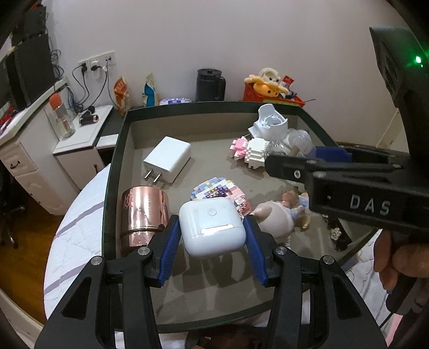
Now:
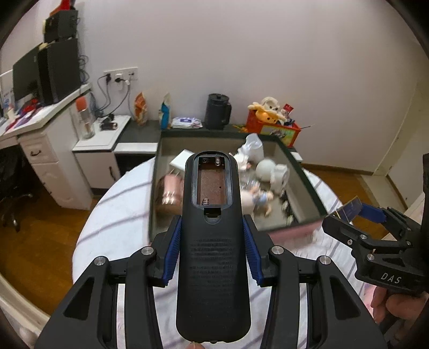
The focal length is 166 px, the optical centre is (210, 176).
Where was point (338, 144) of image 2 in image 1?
[340, 118]
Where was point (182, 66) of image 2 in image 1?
[165, 43]
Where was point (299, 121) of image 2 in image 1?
[301, 94]
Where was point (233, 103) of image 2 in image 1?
[226, 78]
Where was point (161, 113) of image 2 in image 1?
[145, 97]
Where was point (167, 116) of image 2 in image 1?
[152, 99]
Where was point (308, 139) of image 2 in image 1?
[310, 113]
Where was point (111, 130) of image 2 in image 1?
[92, 123]
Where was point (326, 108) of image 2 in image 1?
[327, 80]
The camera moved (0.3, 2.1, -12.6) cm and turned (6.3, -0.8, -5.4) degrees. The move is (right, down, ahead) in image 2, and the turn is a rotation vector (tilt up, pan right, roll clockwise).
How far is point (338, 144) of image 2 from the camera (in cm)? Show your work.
Match in image 1: (340, 118)
Lens distortion: too large to triangulate
Depth by eye ≈ 138.0 cm
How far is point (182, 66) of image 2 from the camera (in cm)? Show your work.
Match in image 1: (165, 43)
Lens distortion: too large to triangulate
Depth by eye ≈ 84.9 cm
